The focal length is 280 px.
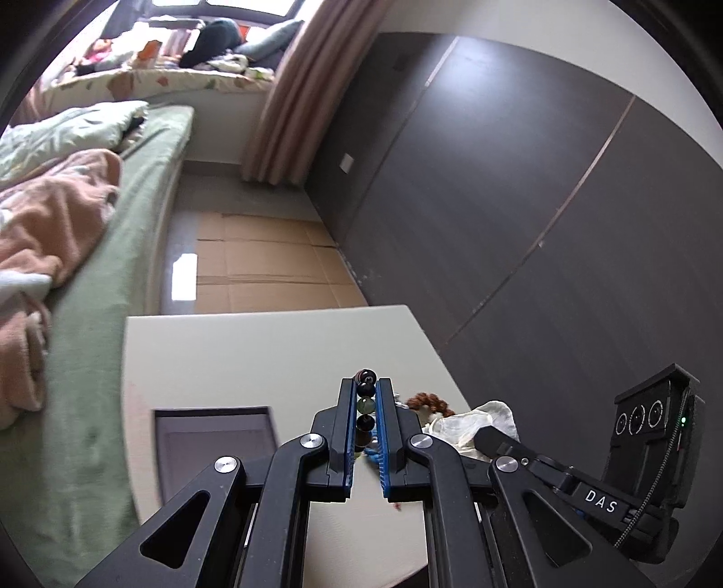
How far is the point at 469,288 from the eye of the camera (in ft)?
2.547

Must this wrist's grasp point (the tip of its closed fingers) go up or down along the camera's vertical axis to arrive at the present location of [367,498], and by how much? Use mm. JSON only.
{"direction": "down", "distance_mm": 157}

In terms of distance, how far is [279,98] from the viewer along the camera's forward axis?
1067 millimetres

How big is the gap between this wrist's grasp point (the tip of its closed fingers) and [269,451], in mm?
137

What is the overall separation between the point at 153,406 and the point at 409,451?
0.263 m

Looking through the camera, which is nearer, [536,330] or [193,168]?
[536,330]

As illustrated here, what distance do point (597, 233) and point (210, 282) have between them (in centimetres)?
118.4

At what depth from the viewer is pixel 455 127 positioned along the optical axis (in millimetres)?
746

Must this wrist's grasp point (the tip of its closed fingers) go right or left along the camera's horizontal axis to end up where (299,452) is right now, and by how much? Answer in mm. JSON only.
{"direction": "left", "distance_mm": 19}

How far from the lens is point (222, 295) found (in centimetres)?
88.7

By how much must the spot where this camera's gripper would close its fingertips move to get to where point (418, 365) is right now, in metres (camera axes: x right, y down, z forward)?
(0.083, 0.042, 0.277)

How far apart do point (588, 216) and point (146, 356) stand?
2.783 ft

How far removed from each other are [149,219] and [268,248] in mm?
749

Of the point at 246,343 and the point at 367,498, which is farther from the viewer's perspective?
the point at 246,343

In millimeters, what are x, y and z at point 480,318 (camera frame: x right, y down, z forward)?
(334, 11, 748)

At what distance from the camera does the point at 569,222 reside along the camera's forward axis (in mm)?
511

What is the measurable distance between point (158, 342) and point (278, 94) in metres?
1.413

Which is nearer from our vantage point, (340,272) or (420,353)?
(420,353)

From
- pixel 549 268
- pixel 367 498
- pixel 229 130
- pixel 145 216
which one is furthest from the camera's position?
pixel 229 130

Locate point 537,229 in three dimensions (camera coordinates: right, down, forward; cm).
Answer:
(44.3, -21.4, 58.4)

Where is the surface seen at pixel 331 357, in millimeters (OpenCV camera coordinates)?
(-41, 55, 355)

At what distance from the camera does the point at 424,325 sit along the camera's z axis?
0.928m

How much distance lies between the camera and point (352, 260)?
49.80 inches

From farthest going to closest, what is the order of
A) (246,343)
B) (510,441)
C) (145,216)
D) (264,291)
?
(264,291), (145,216), (246,343), (510,441)

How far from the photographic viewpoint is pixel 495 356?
70.8 centimetres

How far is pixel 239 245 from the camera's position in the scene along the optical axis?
108.9 cm

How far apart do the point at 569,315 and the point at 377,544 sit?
2.028ft
